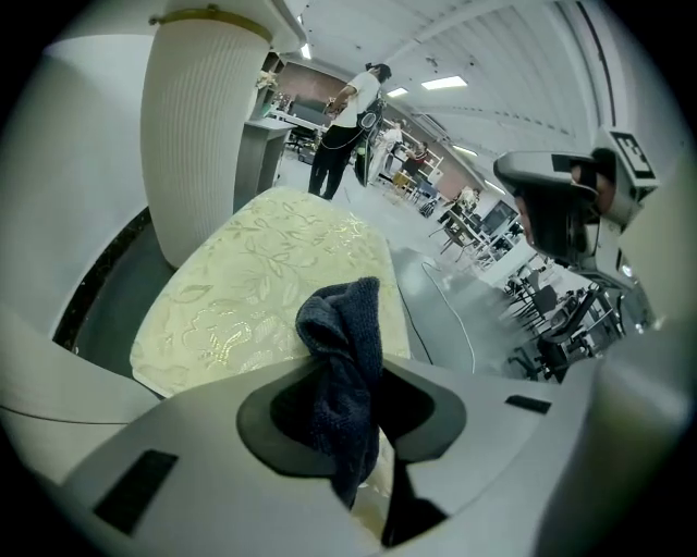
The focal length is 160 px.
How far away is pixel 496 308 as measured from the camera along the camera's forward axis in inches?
68.24

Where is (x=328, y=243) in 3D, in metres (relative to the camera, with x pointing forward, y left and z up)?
(0.213, 0.024, 0.042)

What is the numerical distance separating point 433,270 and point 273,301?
156.0 cm

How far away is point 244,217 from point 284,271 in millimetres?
99

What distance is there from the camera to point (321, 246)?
20.3 cm

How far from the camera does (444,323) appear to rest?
97.5 centimetres

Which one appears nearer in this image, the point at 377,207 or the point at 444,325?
the point at 444,325

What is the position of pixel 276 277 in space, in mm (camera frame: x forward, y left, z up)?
(144, 64, -2)

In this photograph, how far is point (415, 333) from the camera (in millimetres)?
828

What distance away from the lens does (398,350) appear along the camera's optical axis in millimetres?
154

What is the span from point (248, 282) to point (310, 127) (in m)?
3.918

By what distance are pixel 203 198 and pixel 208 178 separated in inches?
2.18

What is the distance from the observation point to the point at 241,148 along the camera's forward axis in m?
0.746

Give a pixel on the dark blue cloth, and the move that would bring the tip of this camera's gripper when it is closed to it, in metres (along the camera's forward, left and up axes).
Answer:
(346, 360), offset (-0.030, 0.008, 0.009)

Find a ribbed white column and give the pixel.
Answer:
(202,121)

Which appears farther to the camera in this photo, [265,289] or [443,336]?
[443,336]

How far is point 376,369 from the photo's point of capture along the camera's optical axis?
77 mm

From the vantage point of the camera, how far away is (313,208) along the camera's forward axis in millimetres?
259

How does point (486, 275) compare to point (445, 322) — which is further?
point (486, 275)
